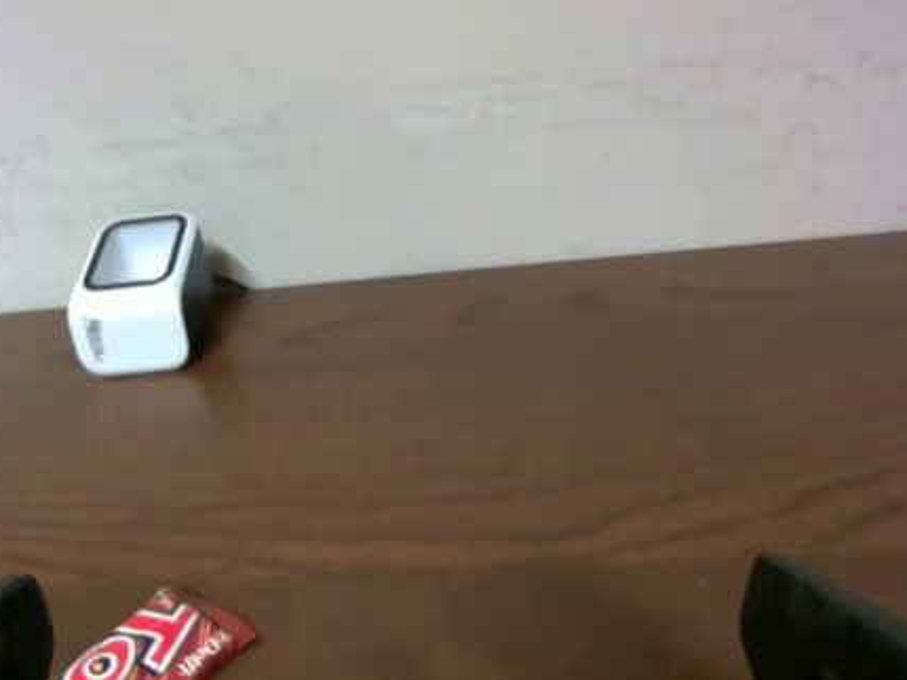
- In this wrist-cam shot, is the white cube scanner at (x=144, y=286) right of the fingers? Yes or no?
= No.
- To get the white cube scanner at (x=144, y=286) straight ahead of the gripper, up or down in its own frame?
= down
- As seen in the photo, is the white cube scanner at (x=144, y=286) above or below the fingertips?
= Above.
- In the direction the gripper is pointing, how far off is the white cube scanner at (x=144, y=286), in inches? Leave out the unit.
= 15.2
